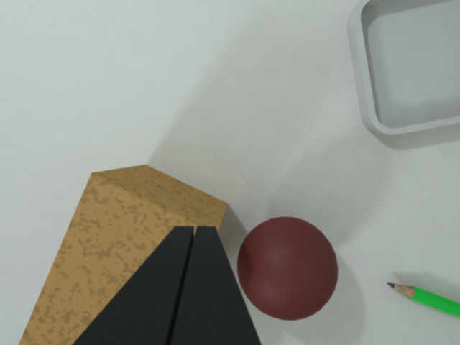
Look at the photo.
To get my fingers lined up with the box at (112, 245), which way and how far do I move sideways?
5.0 cm to the left
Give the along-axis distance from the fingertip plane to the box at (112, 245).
Roughly 5.2 cm
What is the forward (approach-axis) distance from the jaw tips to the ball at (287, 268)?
Roughly 6.4 cm
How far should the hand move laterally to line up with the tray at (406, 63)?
13.9 cm to the right
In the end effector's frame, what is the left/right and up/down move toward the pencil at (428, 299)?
15.8 cm to the right; 11.8 cm down
